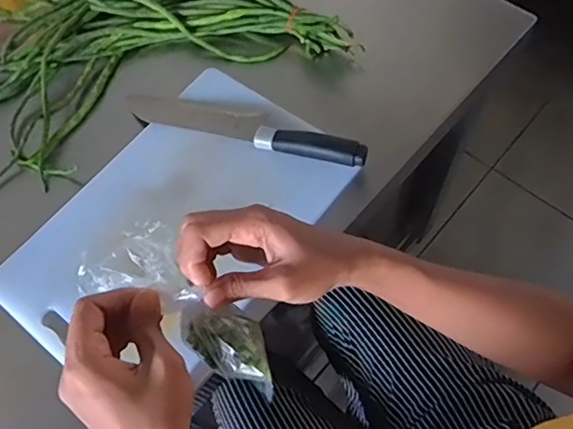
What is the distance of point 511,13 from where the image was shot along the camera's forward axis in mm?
679

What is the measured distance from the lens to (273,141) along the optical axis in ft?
1.898

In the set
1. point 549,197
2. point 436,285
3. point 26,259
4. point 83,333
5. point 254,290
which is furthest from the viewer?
point 549,197

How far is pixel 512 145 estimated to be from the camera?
150.2 cm

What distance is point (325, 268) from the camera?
1.140 ft

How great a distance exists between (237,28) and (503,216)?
1.077 meters

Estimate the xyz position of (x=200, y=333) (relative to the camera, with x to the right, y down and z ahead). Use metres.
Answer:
(-0.053, 0.073, 0.331)

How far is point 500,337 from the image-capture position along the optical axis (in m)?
0.393

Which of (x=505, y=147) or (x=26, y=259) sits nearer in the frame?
(x=26, y=259)

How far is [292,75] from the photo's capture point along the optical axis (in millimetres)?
682

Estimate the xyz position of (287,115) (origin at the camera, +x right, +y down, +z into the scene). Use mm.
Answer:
(2, -112, 608)

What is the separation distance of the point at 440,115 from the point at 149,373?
23.20 inches

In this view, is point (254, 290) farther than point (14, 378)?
No

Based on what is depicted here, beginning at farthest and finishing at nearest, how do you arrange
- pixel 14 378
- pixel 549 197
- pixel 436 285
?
pixel 549 197, pixel 14 378, pixel 436 285

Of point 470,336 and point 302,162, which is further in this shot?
point 302,162

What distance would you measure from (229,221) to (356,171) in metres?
0.258

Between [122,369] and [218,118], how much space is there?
365mm

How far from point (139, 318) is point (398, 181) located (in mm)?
893

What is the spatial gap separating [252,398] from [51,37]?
0.508m

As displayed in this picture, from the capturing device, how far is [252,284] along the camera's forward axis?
33.9cm

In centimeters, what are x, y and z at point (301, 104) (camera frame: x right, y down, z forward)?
(2.0, -14.3, 70.2)

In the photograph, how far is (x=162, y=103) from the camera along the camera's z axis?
0.628 m

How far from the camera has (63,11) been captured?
0.695 metres
